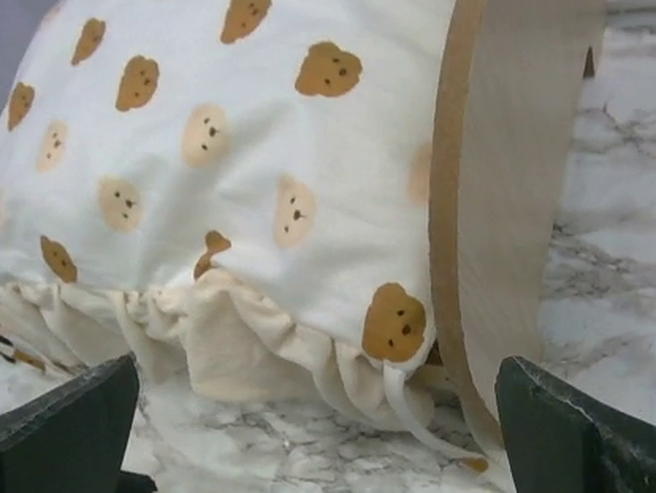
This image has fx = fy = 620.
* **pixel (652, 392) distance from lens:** 38.8 centimetres
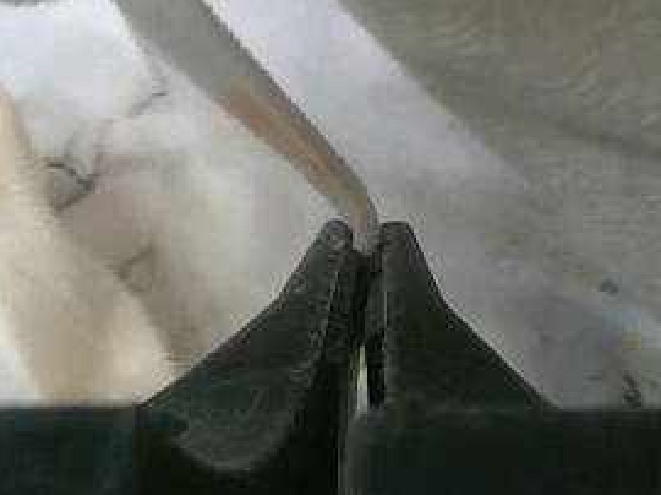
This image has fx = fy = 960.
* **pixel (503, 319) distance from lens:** 17.5 centimetres
